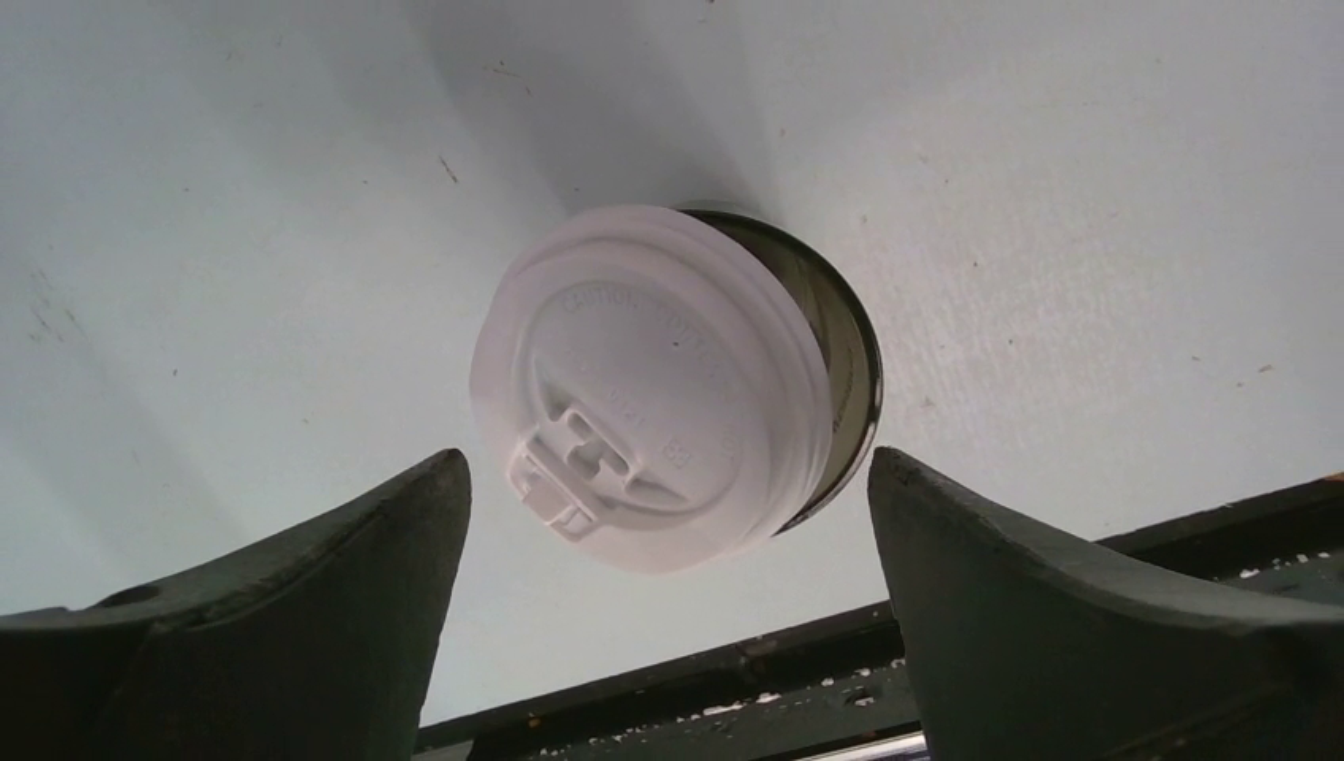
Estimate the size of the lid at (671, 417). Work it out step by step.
True size ≈ 8.4 cm
Edge pixels: (539, 246), (764, 539)
Size in pixels = √((764 − 539)² + (539 − 246)²) = 369 px
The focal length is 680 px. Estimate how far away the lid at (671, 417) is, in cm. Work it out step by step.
Distance from the camera = focal length × true size / size in pixels = 680 × 8.4 / 369 = 15.5 cm
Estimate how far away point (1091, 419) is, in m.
0.258
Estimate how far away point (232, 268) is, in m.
0.261
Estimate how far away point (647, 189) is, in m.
0.236
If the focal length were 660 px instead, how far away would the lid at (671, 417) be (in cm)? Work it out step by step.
Distance from the camera = focal length × true size / size in pixels = 660 × 8.4 / 369 = 15.0 cm
